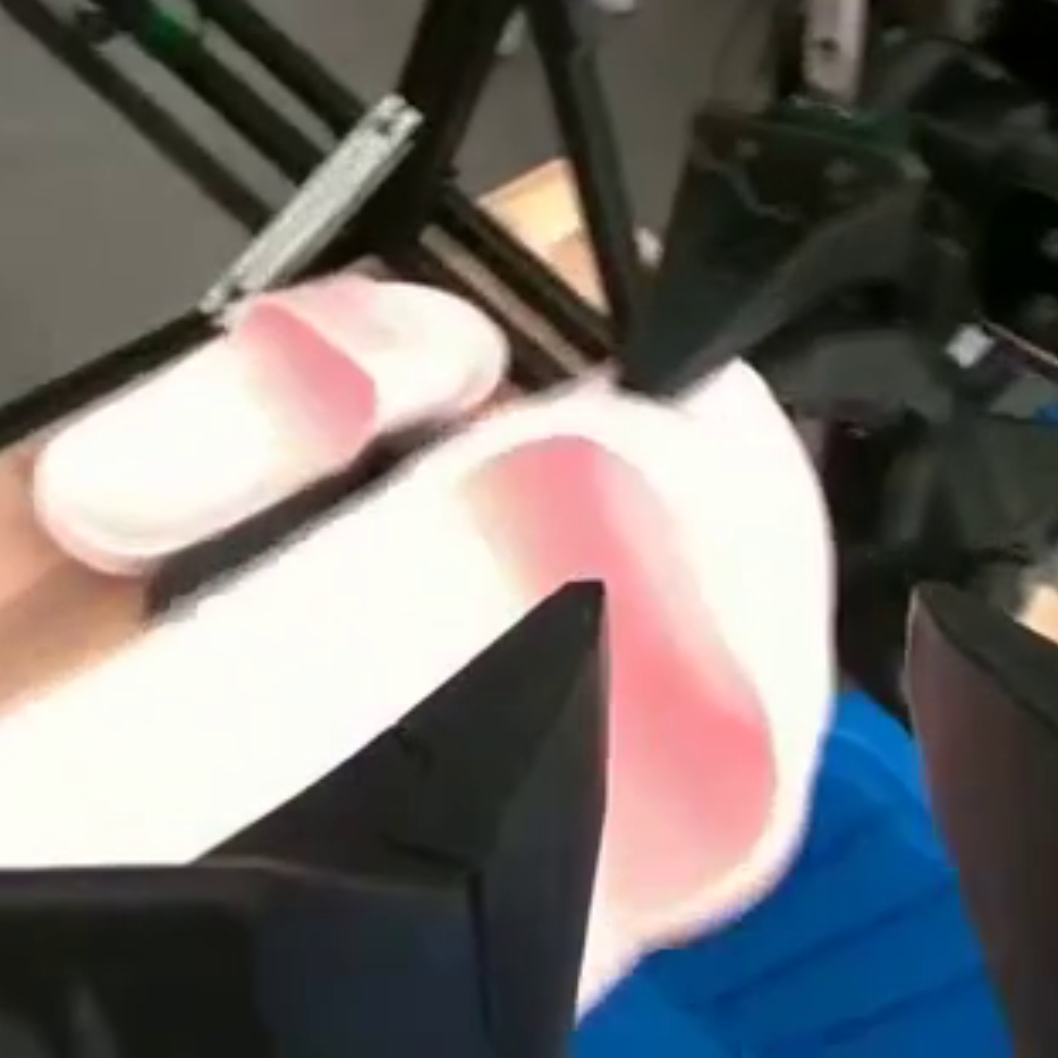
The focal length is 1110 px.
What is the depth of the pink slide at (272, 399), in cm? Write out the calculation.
Actual span: about 23.6 cm
Opposite edges: (37, 512), (467, 306)
Span in the image = sqrt((467 - 37)^2 + (512 - 306)^2) = 477 px
Distance from the camera = focal length * actual span / span in the image = 1110 * 23.6 / 477 = 54.9 cm
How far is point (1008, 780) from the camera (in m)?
0.084
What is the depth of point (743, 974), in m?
0.429
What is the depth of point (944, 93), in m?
0.254
